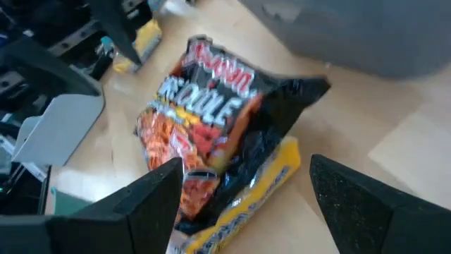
lateral/vertical alignment correction for the dark Maruchan fire-noodle packet at (220, 116)
[millimeters]

Left by 13 millimetres / up by 15 millimetres

gripper pushed 70 millimetres where it points... still short of the dark Maruchan fire-noodle packet at (220, 116)? Answer yes or no.

No

